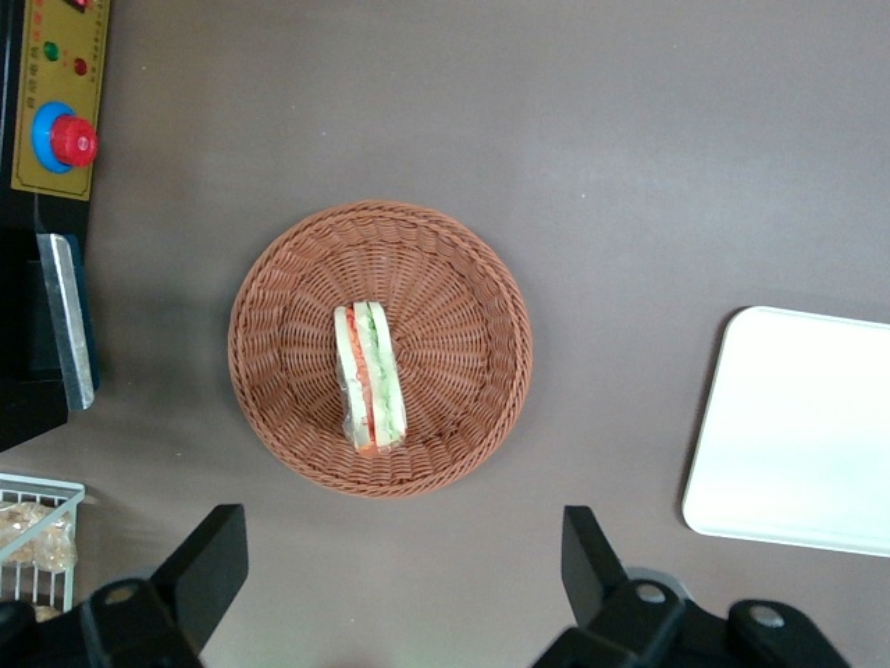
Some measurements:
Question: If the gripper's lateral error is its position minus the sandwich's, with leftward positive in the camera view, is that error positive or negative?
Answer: negative

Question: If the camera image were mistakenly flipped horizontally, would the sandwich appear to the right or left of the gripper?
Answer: right

